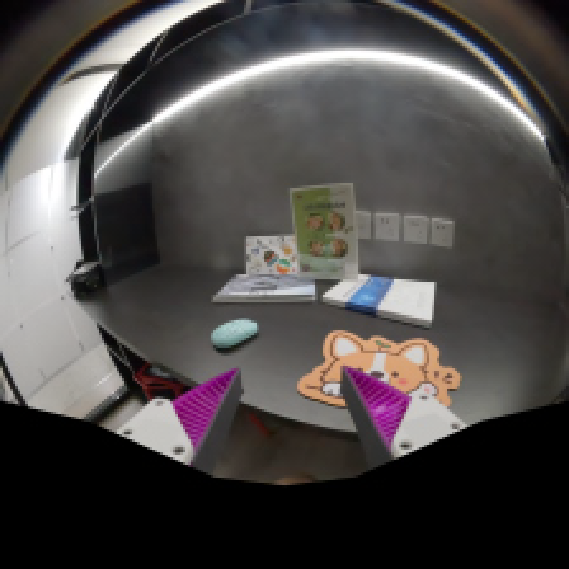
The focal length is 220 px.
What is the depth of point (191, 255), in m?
1.07
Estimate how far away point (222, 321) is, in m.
0.54
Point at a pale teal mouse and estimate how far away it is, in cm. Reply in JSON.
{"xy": [234, 334], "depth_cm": 43.5}
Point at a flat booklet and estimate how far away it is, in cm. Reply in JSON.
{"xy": [267, 257], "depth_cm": 84.5}
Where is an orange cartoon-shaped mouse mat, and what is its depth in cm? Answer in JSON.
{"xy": [382, 372], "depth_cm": 32.5}
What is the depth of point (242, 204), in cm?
87.1
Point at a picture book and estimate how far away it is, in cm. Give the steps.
Position in the image: (323, 227)
Edges: (321, 187), (328, 278)
Apparent span = sqrt((328 - 321)^2 + (278 - 187)^2) = 91 px
True span ≈ 30.3 cm
Depth = focal length * true span / apparent span = 220 * 30.3 / 91 = 73.3 cm
